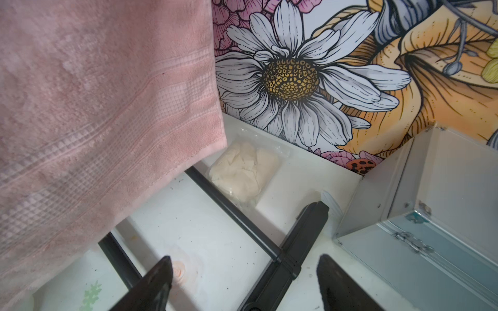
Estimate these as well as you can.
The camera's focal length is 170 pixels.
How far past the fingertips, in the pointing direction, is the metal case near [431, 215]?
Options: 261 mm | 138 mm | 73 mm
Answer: 73 mm
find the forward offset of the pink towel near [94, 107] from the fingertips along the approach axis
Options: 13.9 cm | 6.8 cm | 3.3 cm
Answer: 6.8 cm
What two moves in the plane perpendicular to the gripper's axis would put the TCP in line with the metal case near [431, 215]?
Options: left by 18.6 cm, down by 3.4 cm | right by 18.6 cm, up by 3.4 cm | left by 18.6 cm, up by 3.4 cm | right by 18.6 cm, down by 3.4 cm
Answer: right by 18.6 cm, down by 3.4 cm
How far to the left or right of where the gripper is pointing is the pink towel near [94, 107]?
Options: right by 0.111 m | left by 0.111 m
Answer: left by 0.111 m
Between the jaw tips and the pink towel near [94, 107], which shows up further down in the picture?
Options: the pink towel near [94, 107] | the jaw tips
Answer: the jaw tips
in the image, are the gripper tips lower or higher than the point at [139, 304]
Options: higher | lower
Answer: higher
